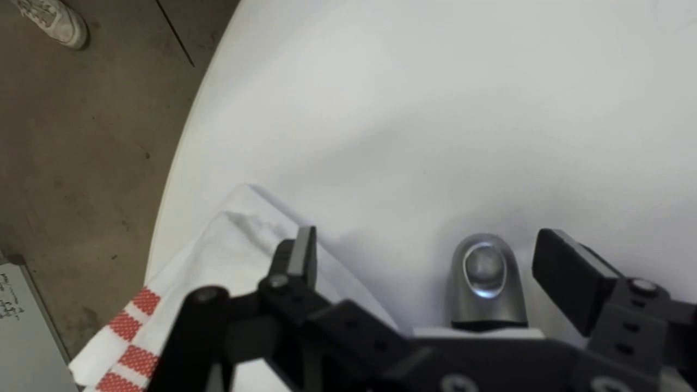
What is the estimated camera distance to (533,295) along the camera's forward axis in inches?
7.09

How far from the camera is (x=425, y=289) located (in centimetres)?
19.4

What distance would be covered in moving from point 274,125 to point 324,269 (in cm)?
7.7

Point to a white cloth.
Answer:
(229,255)

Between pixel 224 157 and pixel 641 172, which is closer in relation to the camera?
pixel 641 172

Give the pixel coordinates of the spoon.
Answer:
(488, 307)

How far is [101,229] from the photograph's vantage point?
1.256 m

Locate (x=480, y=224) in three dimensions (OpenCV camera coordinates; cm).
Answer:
(6.0, 1.3, 18.3)

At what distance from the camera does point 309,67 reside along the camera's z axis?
0.640ft

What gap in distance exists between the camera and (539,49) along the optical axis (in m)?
0.167

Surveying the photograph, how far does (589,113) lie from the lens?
0.165 metres

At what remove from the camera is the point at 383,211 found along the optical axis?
19.4cm

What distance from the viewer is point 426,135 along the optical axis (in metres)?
0.184

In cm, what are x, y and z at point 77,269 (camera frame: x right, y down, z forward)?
(-88.1, 24.0, 130.3)

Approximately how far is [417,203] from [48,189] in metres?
1.483

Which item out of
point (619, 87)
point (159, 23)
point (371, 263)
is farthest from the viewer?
point (159, 23)

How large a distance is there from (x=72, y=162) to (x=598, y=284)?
4.817ft

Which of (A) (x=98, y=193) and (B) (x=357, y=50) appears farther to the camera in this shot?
(A) (x=98, y=193)

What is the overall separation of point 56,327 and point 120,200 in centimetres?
54.4
